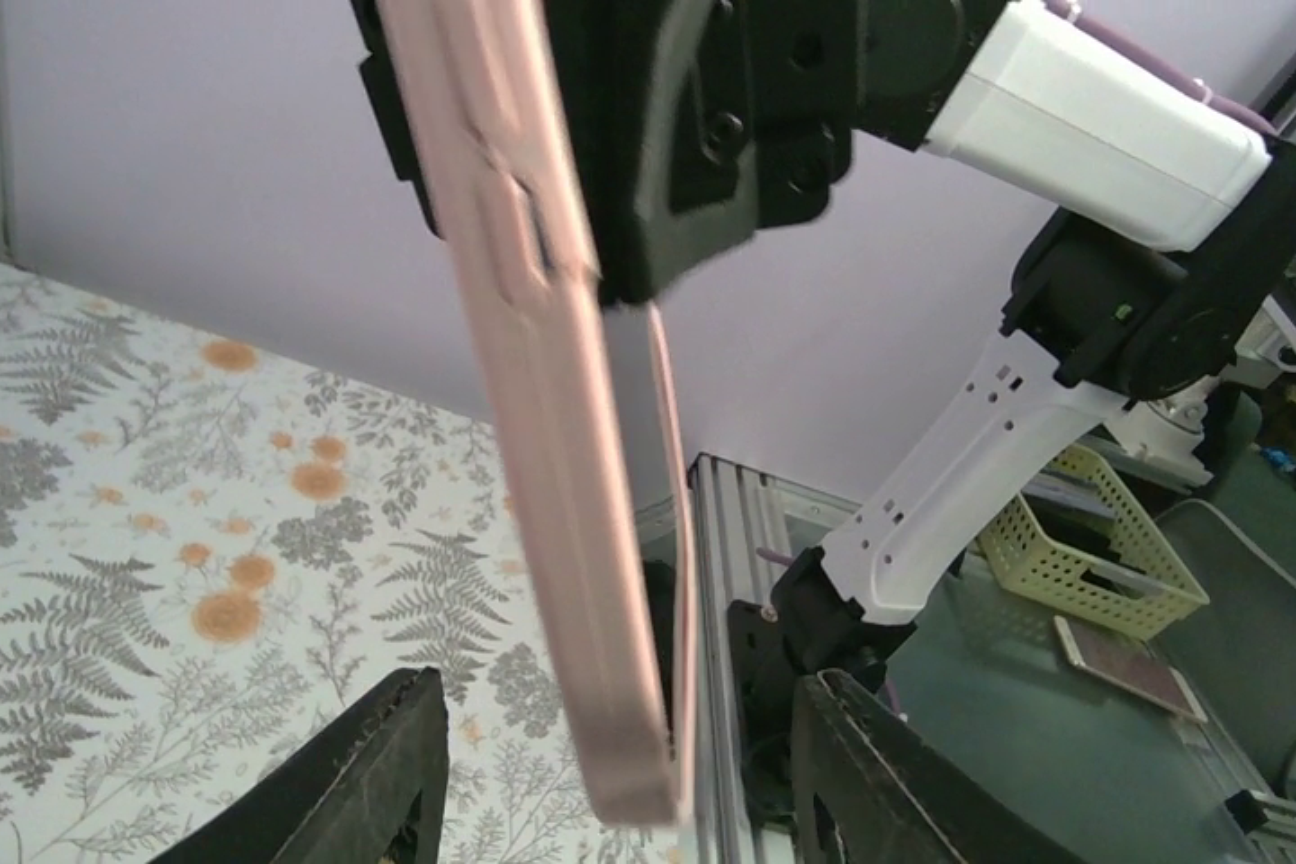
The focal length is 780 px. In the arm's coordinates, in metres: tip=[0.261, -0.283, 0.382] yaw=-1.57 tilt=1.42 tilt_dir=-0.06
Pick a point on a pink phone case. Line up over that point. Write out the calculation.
Pink phone case: pixel (468, 44)
Going straight down, the gripper lands: below the picture
Error right in the picture ~ -0.036 m
Error up in the picture ~ 0.007 m
Picture right, in the arm's axes = (cos(yaw), sin(yaw)) = (cos(-1.57), sin(-1.57)) = (0.001, -1.000)
Picture up, in the arm's axes = (-sin(yaw), cos(yaw)) = (1.000, 0.001)
Move = error right * picture right + error up * picture up = -0.036 * (0.001, -1.000) + 0.007 * (1.000, 0.001) = (0.007, 0.036) m
New position = tip + move = (0.261, -0.283) + (0.007, 0.036) = (0.268, -0.247) m
Length of the move = sqrt(0.007**2 + 0.036**2) = 0.037 m
Lined up already (within 0.02 m)? 0.037 >= 0.02, so no
